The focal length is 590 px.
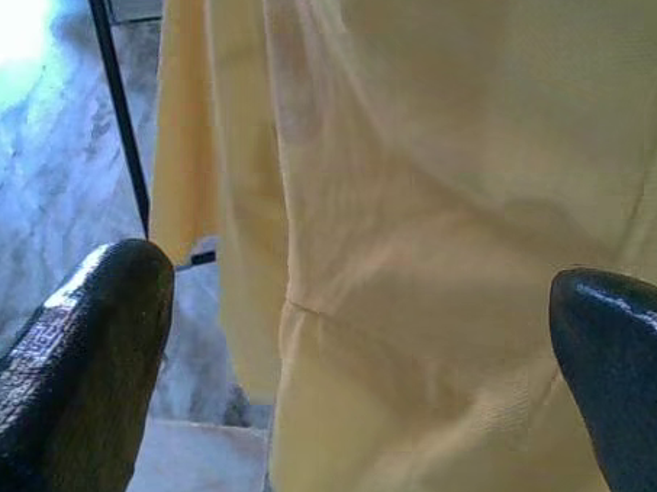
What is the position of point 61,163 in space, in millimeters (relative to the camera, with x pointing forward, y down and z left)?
(1015, -143, 462)

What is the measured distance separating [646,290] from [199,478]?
2.455 ft

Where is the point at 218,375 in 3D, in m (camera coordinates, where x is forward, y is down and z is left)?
(0.824, 0.181, 0.154)

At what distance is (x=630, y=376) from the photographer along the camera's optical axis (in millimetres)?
78

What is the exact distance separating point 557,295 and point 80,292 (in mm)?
73

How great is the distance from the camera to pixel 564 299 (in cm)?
9.4

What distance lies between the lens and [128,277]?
8.2 cm

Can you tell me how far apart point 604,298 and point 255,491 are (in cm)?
73.2

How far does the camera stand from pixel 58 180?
0.993m

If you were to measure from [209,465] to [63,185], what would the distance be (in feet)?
1.766

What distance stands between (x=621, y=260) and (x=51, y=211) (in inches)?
38.89

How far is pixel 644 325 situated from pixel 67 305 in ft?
0.240

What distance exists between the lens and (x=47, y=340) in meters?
0.067

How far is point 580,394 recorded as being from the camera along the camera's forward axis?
90 mm

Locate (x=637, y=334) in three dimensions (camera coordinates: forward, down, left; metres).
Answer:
(0.076, 0.012, -0.040)

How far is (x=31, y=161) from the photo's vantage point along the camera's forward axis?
1.011 metres

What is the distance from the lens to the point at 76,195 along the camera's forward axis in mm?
979

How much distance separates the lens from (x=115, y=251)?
0.292 ft
